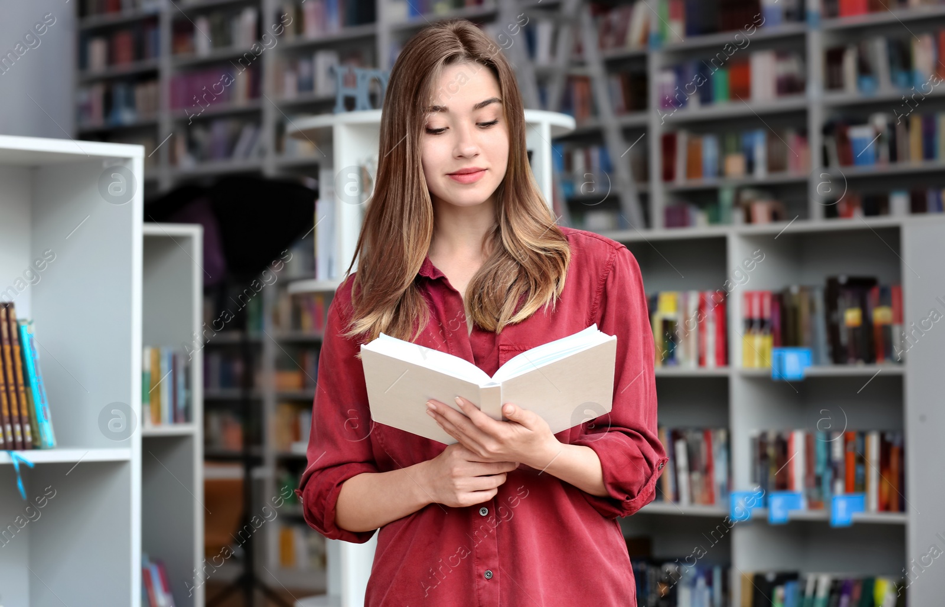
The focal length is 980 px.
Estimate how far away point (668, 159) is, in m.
6.066
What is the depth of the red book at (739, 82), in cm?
589.8
